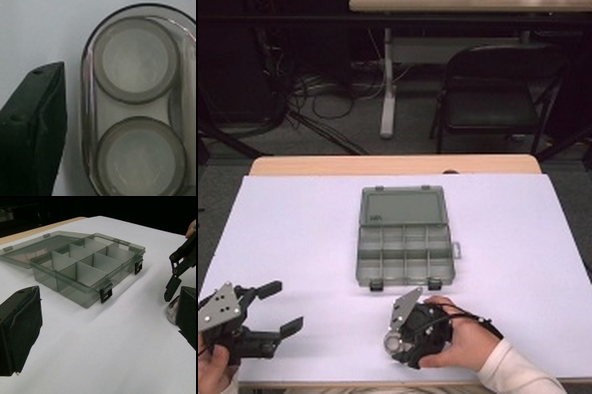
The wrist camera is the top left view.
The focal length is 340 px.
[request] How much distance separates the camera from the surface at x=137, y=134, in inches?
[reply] 4.0 inches.
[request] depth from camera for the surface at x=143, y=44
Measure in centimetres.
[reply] 10.3 centimetres.
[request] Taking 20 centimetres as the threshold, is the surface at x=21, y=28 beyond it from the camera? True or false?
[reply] False.
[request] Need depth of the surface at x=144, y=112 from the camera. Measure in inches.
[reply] 4.0 inches.
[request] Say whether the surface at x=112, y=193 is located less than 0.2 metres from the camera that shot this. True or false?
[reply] True.
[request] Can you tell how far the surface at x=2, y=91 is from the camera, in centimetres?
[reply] 12.1 centimetres.
